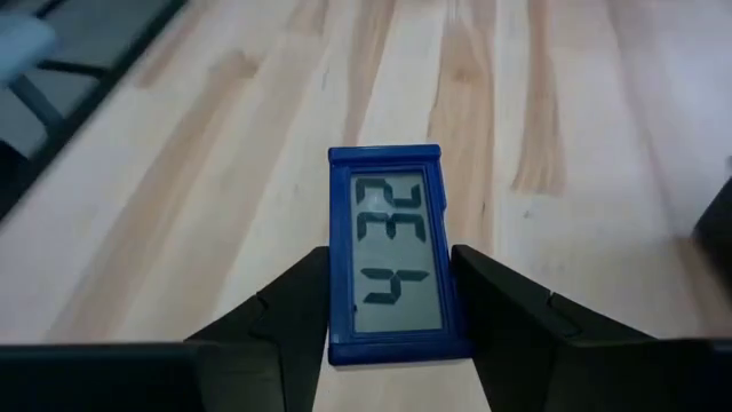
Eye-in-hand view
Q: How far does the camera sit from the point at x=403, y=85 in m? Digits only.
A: 0.275
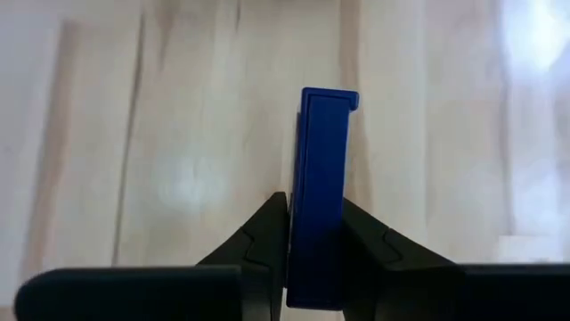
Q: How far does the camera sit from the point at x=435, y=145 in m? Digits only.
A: 0.180
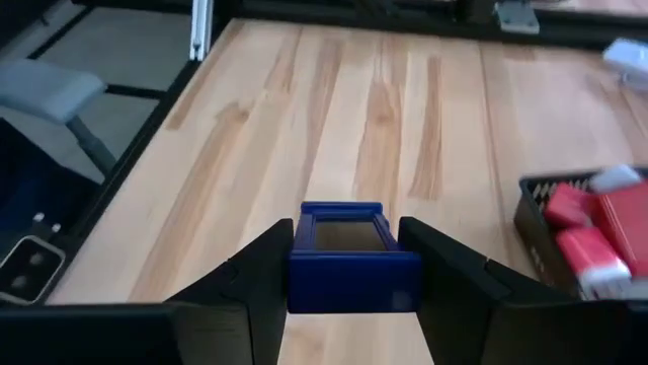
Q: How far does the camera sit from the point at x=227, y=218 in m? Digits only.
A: 0.311
